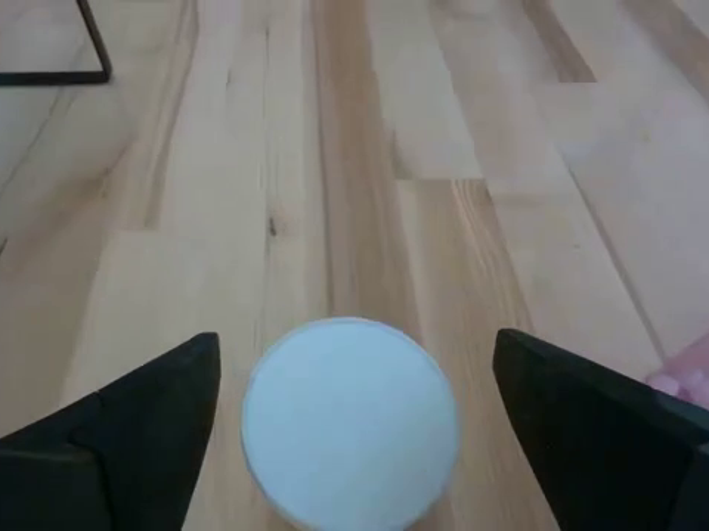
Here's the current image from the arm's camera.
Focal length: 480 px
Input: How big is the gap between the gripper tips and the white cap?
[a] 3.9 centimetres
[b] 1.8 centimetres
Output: [b] 1.8 centimetres
